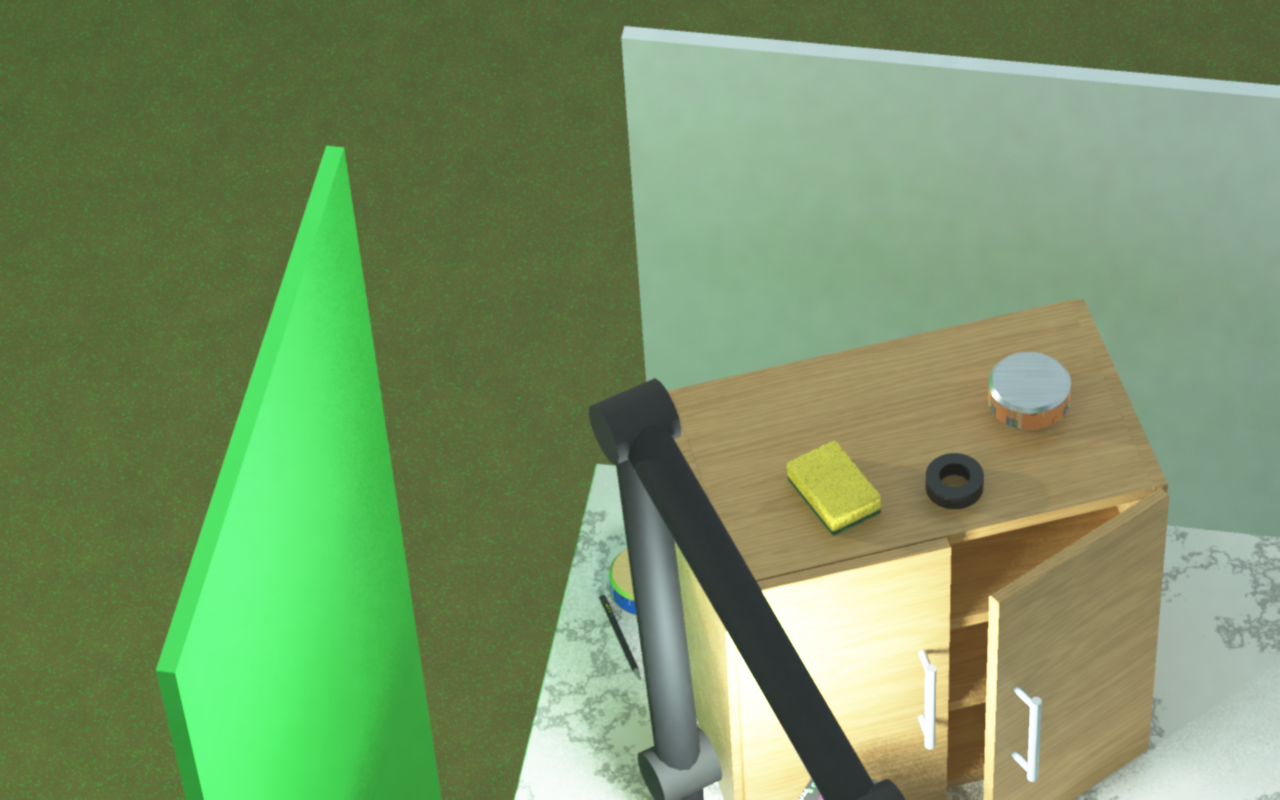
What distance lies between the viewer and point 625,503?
386.7 centimetres

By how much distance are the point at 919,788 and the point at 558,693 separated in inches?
17.10

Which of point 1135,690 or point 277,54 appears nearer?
point 1135,690

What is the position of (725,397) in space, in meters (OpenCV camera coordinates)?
(0.090, -0.003, 4.132)

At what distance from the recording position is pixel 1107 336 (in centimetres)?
482.2

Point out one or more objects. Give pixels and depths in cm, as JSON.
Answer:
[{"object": "pen", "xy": [620, 636], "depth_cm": 448.0}, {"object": "sponge", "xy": [834, 487], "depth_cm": 400.9}]

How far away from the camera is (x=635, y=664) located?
4453mm

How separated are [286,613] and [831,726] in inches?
33.91

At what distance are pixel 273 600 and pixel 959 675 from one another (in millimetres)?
742

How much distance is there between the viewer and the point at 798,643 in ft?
13.257

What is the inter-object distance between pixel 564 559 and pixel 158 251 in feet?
2.949

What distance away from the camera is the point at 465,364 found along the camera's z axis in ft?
19.381

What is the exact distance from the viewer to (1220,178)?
4.582 m

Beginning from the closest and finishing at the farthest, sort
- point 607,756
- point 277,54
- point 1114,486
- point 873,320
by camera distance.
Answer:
point 1114,486, point 607,756, point 873,320, point 277,54

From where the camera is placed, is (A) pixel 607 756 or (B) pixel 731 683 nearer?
(B) pixel 731 683

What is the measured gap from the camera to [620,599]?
4499 mm

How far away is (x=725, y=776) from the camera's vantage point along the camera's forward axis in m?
4.275

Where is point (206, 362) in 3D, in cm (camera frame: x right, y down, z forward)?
(-65.3, -5.6, 593.6)
